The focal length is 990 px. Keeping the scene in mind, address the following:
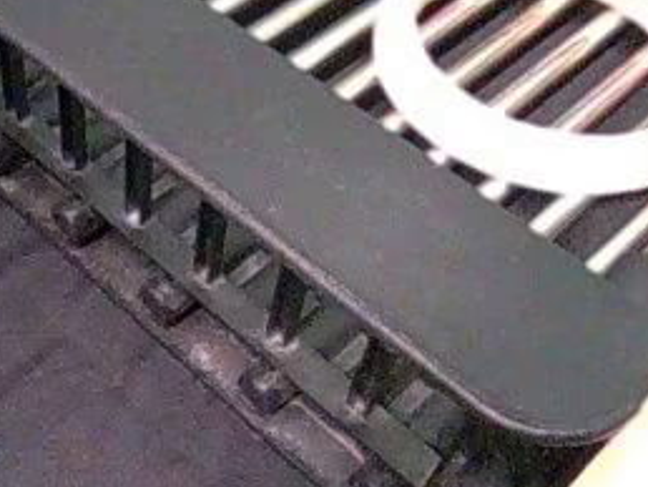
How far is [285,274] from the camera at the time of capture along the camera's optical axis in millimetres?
197

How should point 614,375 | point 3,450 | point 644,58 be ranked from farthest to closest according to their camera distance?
point 644,58 → point 3,450 → point 614,375

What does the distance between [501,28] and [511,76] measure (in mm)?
14

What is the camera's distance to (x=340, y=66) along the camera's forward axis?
297 mm

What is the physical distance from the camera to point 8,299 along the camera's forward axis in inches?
9.24

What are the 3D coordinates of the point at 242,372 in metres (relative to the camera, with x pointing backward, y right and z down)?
(-0.225, -0.019, 0.030)

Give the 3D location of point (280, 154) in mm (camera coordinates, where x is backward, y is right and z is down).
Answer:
(-156, -7, -14)

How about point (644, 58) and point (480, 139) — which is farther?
point (644, 58)

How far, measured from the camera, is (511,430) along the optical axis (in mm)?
132

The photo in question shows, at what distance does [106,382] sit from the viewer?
224 millimetres

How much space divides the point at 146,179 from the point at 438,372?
10.6 cm

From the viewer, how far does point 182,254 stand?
22.3 centimetres

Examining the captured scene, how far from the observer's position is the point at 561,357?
5.46 inches

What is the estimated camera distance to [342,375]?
21.0cm

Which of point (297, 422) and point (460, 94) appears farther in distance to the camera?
point (460, 94)

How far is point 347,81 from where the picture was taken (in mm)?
282

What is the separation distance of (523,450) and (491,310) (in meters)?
0.033

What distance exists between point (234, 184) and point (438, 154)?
0.412 ft

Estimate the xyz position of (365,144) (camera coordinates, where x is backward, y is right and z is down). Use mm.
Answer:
(-160, 6, -15)

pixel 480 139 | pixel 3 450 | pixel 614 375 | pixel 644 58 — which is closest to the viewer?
pixel 614 375

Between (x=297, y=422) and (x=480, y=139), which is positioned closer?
(x=297, y=422)

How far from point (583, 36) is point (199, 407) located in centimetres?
15.9

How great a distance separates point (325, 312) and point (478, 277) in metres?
0.083
